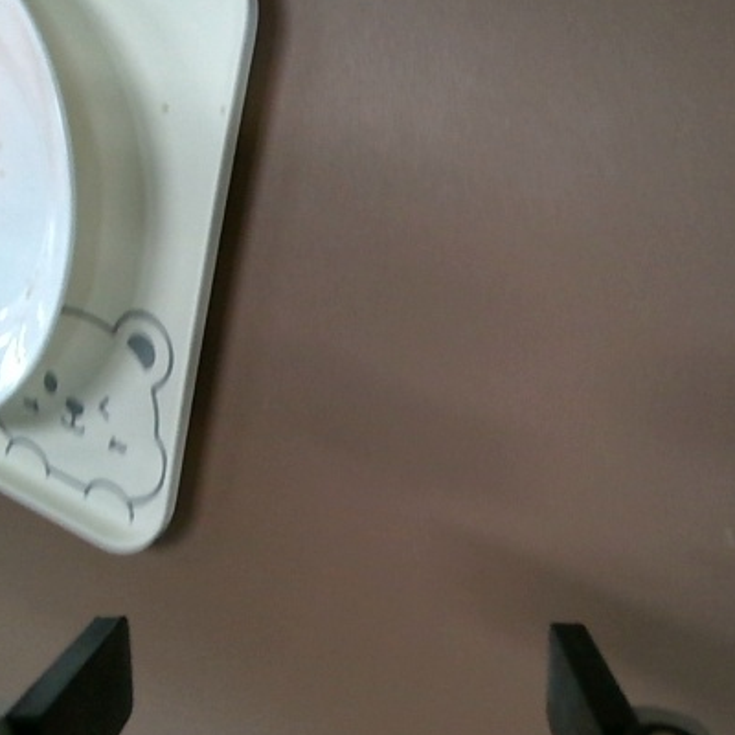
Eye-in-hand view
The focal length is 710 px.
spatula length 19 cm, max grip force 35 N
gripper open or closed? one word Open
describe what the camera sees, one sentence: A cream tray with a cartoon bear drawing and a white dish on it sits at the left of a brown surface, with two dark gripper fingers at the bottom edge.
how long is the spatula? The spatula is 19 cm long.
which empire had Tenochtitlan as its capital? Tenochtitlan was the capital of the Aztec Empire.
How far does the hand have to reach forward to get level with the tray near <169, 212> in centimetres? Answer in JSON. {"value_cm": 14.6}
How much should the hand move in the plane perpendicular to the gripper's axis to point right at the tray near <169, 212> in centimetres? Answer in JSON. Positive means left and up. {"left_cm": 8.0, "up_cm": 11.3}
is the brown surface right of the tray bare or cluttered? Bare
